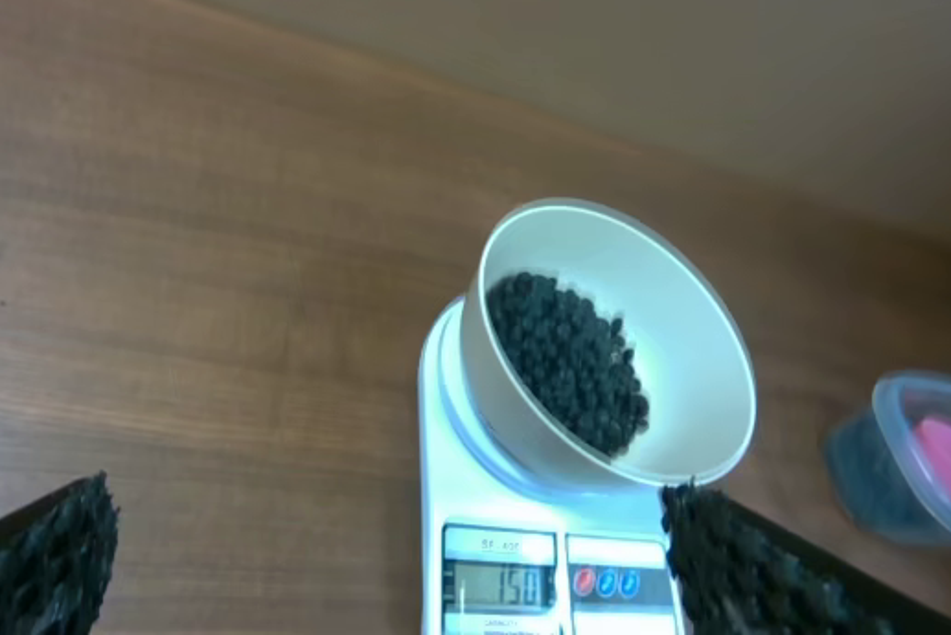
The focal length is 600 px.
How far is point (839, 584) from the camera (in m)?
0.065
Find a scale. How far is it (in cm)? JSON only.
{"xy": [525, 580], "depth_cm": 30.8}
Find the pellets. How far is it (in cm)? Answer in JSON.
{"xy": [571, 357], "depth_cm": 33.5}
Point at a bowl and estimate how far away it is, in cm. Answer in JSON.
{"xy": [681, 341], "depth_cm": 36.6}
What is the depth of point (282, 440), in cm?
32.3
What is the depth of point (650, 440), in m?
0.351
